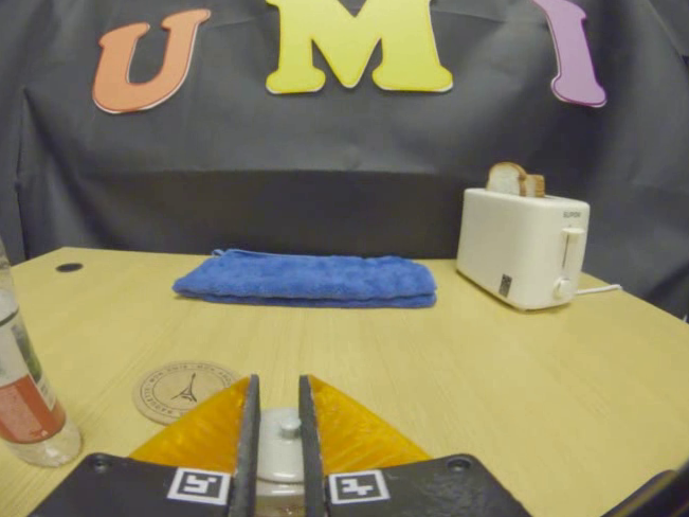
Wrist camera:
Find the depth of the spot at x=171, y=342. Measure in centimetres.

31.8 centimetres

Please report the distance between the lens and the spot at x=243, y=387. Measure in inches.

5.0 inches

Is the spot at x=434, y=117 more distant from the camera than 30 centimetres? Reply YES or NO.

YES

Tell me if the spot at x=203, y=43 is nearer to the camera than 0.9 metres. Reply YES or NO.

YES

